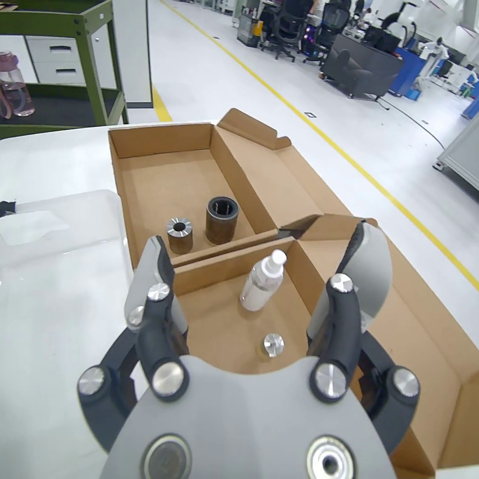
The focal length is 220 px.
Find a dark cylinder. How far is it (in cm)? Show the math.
Location: (221, 210)
Edge pixels: (206, 219), (236, 221)
Apparent size = √((236 - 206)² + (221 - 219)²) = 30 px
Physical size ≈ 4.8 cm
Distance from the camera = focal length × physical size / apparent size = 220 × 4.8 / 30 = 35.2 cm
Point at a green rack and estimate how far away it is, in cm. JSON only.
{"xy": [61, 107], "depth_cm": 81.3}
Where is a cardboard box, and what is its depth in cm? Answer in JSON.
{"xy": [168, 170], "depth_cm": 46.7}
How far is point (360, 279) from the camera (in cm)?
9.0
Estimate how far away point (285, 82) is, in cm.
280.9
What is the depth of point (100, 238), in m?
0.34
